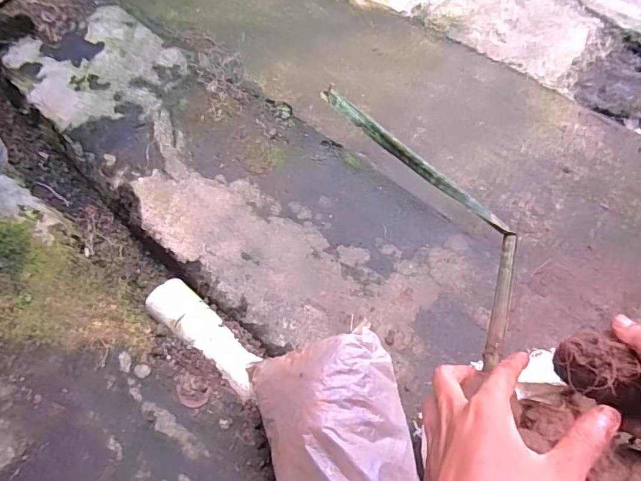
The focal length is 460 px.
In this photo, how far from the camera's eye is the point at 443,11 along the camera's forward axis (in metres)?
1.384

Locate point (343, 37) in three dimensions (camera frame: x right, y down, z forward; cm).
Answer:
(6.6, -57.8, 132.5)

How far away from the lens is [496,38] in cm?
133.2

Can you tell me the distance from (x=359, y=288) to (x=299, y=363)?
0.775ft

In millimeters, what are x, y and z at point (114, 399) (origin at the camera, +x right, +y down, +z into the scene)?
(-344, 266, 776)

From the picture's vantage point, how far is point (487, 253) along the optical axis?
0.925 m

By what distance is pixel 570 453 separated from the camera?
0.276 m

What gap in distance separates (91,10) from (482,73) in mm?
1144

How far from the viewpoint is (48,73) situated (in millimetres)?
1212

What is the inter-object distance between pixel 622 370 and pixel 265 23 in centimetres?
130.1

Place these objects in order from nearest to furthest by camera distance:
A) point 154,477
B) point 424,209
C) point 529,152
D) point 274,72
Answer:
point 154,477
point 424,209
point 529,152
point 274,72

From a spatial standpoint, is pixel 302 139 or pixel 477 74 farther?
pixel 477 74

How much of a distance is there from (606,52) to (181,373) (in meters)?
1.415

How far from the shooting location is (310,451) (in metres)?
0.615

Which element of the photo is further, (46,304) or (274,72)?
(274,72)

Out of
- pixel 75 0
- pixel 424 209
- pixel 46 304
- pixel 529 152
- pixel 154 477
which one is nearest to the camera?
pixel 154 477

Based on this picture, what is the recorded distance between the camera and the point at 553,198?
3.326 ft

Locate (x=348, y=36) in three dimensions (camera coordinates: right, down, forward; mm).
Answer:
(80, -585, 1329)

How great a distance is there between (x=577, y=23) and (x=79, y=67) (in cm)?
141.6

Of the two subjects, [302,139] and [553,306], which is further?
[302,139]

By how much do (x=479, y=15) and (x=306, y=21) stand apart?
0.518 metres

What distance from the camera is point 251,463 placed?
2.453 feet

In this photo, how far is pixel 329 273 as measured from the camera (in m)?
0.905
